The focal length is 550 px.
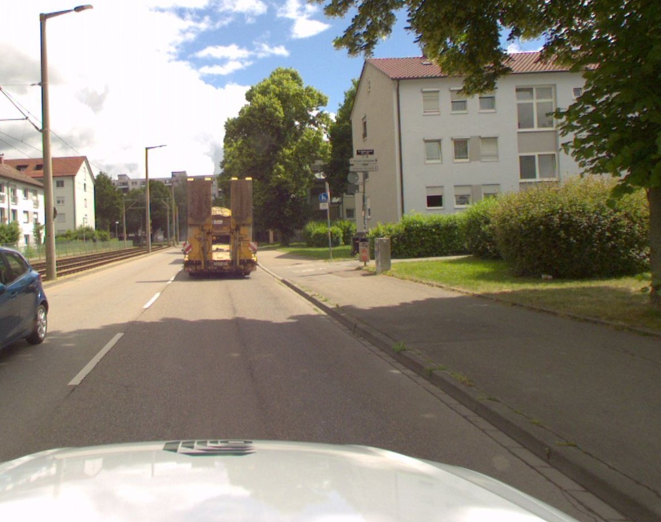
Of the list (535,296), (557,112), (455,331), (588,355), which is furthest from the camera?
(535,296)

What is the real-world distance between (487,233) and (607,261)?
5613 millimetres

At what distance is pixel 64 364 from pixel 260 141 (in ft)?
146

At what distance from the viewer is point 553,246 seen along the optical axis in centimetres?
1359

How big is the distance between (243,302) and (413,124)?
2152cm

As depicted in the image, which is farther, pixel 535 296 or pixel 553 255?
pixel 553 255

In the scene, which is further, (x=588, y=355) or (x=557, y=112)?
(x=557, y=112)

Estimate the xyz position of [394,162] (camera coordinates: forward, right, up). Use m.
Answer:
(31.47, 3.15, 5.35)

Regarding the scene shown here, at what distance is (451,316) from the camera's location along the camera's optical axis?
30.5 ft

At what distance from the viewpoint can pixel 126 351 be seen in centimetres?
680

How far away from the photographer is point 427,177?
31388 millimetres

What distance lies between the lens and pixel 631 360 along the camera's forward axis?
252 inches

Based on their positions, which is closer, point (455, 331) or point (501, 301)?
point (455, 331)

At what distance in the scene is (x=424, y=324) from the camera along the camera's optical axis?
343 inches

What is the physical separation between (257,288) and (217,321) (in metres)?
6.06

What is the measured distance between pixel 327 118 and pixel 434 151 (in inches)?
868

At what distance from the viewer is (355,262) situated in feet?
79.6

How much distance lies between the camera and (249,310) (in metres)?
11.1

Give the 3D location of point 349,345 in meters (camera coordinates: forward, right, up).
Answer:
(7.62, 0.17, -1.11)

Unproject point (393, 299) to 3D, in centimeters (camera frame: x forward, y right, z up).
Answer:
(1176, 113, -76)

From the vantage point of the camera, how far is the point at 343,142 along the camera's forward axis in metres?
52.5

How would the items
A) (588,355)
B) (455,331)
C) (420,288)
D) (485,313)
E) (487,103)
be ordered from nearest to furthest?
1. (588,355)
2. (455,331)
3. (485,313)
4. (420,288)
5. (487,103)

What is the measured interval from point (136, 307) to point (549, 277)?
9.13 meters
